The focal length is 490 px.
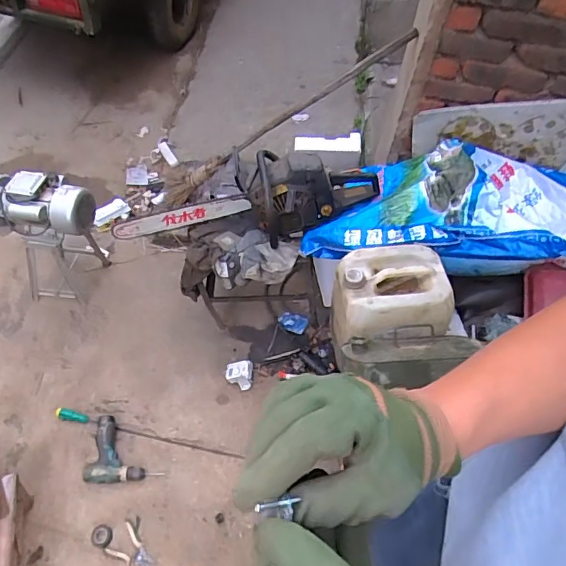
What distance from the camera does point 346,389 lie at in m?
0.303

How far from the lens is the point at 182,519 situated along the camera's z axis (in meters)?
1.409

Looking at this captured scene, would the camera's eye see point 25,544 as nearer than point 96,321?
Yes

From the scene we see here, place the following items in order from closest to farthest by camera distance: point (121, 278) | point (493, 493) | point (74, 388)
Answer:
point (493, 493) → point (74, 388) → point (121, 278)

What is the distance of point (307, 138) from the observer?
2041 millimetres

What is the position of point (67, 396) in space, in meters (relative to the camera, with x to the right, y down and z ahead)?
(-0.742, 0.387, 1.665)

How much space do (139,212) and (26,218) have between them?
73.3 centimetres

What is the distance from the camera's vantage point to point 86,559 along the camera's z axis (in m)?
1.360

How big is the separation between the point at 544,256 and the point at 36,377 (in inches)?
64.21

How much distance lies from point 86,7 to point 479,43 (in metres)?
2.017

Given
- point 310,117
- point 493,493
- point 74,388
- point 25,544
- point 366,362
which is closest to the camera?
point 493,493

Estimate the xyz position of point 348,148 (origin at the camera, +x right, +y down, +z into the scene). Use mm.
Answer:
(272, -569, 2055)

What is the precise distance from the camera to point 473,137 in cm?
150.8

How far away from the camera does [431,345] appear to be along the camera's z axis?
1.221m

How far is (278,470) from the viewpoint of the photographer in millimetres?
276

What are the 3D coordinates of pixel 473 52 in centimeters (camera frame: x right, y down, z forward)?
(50.9, -62.1, 131.8)

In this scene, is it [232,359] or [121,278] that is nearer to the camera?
[232,359]

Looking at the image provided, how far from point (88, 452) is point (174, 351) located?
0.410 meters

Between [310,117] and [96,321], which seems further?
[310,117]

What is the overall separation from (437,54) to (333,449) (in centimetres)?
133.7

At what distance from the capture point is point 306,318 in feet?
5.698

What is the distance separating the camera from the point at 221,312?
67.71 inches

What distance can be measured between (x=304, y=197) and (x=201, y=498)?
91.8 centimetres
